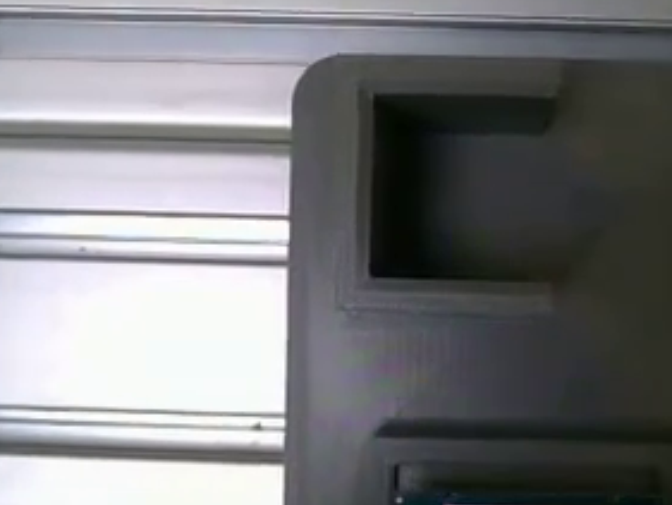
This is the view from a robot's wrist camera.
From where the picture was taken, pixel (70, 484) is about 7.7 inches away.
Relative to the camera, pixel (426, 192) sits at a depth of 7.1 inches.
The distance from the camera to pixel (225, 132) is 7.6 inches.
